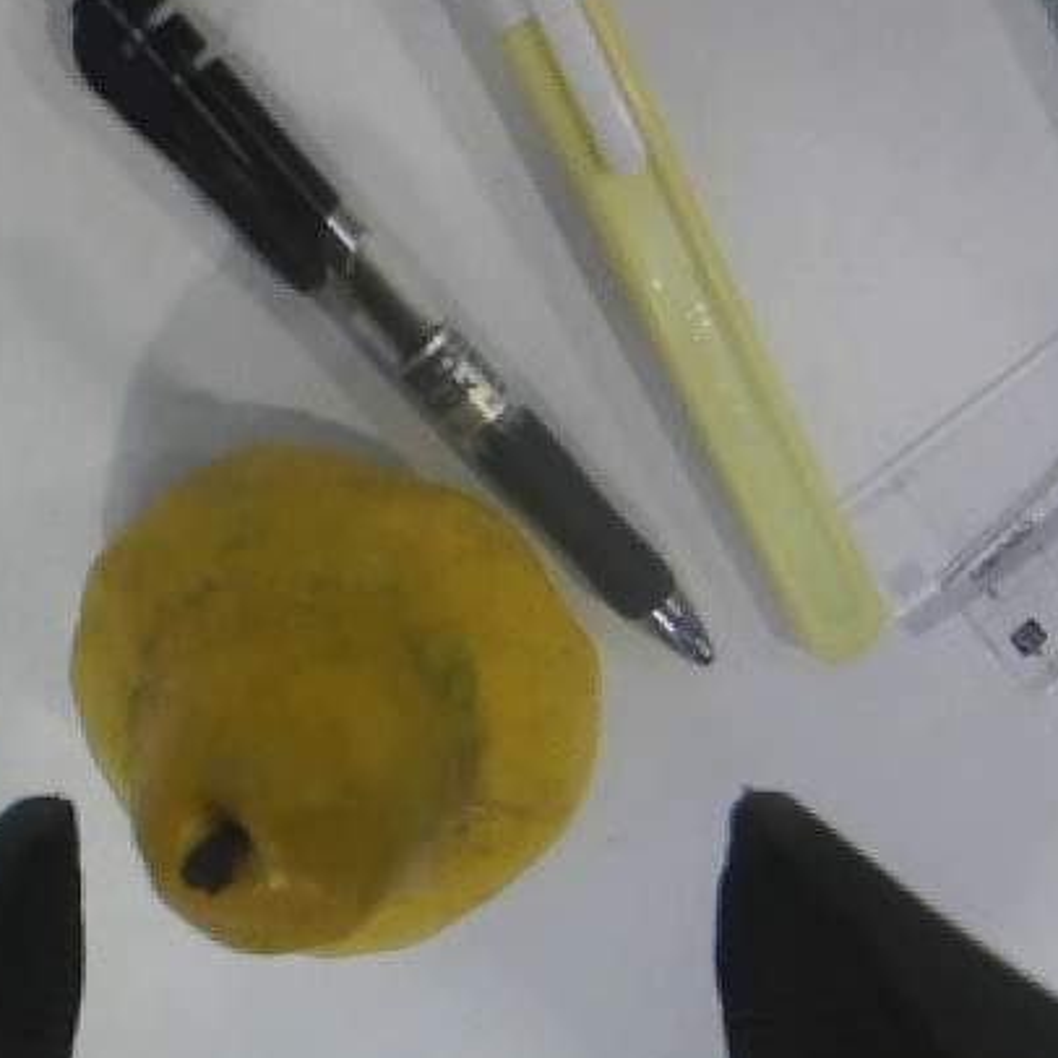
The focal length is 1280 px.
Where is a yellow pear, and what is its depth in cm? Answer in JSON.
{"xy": [329, 699], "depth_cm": 13.8}
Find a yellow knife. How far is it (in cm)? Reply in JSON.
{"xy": [691, 332], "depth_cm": 19.2}
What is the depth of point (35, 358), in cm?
19.3
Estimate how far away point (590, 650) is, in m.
0.177
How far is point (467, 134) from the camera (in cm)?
18.8
